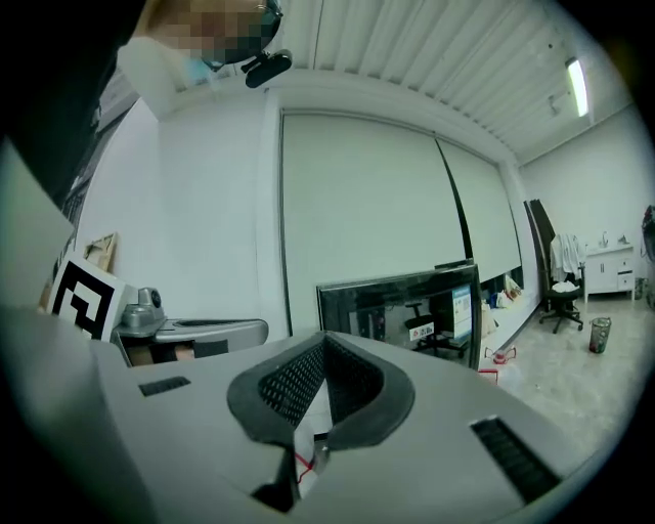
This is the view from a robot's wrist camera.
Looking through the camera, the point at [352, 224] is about 110 cm away.
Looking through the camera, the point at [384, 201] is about 118 cm away.
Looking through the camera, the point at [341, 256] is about 105 cm away.
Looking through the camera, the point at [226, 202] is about 84 cm away.
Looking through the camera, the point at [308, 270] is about 100 cm away.
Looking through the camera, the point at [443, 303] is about 28 cm away.
